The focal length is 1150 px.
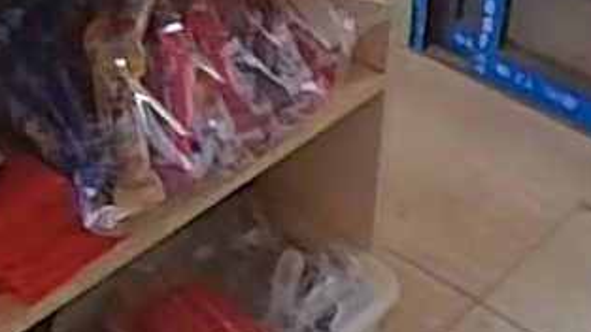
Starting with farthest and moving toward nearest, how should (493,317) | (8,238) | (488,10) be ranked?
(488,10) > (493,317) > (8,238)

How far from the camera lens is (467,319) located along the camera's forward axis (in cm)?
156.6

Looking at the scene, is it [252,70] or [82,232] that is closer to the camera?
[82,232]

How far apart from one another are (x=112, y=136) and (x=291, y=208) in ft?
1.428

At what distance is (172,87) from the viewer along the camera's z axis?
0.972m

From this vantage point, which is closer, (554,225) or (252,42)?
(252,42)

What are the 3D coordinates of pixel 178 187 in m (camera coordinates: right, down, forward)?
(-0.098, 0.018, 0.968)

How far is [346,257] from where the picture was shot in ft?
4.321

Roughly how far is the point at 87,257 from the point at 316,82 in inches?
11.02

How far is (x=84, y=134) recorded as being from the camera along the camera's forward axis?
94.1cm

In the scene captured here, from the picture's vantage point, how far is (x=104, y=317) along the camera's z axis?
1.222 m

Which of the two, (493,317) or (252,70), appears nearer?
(252,70)

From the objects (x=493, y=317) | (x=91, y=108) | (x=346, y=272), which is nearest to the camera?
(x=91, y=108)

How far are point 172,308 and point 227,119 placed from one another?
0.299m

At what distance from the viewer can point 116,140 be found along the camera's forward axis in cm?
94.3

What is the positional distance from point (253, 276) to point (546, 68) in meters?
0.900

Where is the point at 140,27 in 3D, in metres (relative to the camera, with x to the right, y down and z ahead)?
(-0.132, -0.118, 0.996)

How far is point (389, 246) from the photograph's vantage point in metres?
1.618

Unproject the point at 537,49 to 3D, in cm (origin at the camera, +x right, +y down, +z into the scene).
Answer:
(41.5, -19.9, 197.6)

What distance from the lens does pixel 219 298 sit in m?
1.247

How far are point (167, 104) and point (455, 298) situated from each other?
742mm

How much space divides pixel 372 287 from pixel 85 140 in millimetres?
431

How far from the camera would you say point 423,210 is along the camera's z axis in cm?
167.8
